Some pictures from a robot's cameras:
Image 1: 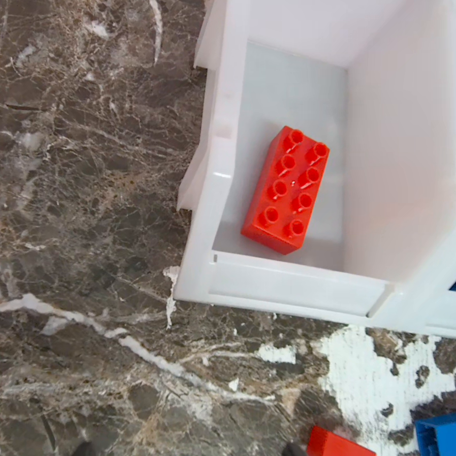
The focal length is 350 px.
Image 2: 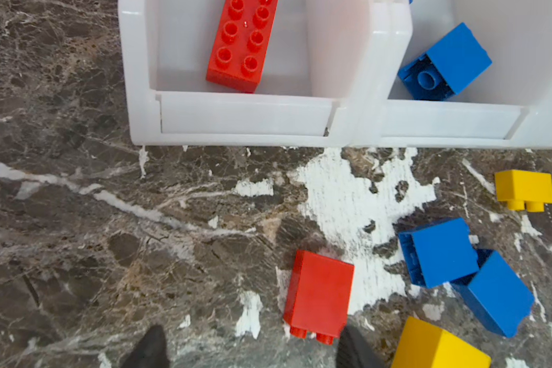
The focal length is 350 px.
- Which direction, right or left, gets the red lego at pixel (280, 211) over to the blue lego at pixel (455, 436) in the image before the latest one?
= right
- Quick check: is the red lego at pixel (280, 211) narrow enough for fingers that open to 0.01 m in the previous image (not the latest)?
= No.
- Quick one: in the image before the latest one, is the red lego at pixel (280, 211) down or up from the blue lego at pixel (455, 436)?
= up
